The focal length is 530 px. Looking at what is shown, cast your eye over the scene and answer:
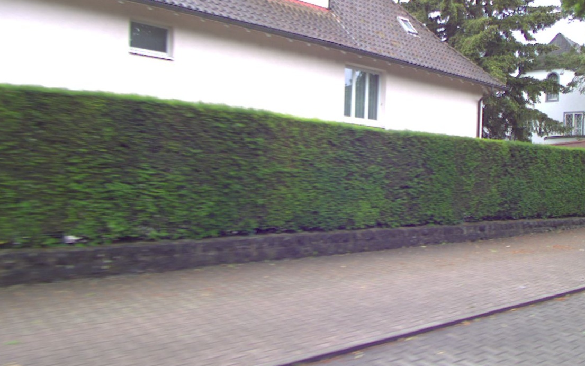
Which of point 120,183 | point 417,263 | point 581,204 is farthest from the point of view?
point 581,204

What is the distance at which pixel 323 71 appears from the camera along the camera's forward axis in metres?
15.6

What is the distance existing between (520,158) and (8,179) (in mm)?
10123

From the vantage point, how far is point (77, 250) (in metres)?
6.47

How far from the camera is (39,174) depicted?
638cm

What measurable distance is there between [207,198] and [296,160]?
5.14 ft

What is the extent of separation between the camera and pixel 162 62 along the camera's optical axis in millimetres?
12955

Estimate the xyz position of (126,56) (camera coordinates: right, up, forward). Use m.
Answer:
(-3.73, 2.78, 12.51)

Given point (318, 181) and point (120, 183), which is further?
point (318, 181)

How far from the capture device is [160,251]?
7.02 metres

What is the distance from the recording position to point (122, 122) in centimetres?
686

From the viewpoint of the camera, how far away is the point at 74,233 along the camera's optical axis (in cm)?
661

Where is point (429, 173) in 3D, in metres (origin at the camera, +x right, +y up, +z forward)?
(2.70, 0.18, 10.09)

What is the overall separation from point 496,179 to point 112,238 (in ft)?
26.5

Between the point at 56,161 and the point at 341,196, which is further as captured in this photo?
the point at 341,196

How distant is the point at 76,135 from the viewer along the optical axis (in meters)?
6.58

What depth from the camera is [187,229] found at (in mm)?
7427

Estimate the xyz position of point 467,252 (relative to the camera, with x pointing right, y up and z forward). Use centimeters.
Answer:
(304, -117, 885)

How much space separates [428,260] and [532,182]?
217 inches

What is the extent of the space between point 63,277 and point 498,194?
8831mm

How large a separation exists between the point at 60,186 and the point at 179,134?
1570 mm

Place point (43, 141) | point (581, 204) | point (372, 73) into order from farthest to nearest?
point (372, 73)
point (581, 204)
point (43, 141)

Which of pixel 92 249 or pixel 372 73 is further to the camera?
pixel 372 73
